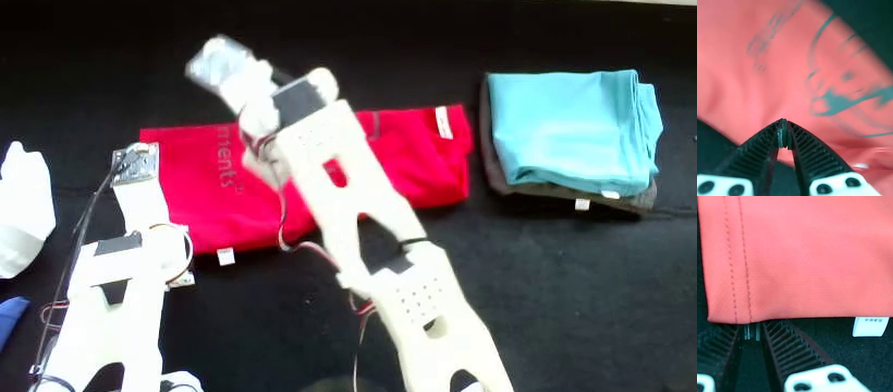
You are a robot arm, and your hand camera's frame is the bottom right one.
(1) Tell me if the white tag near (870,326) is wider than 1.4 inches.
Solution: No
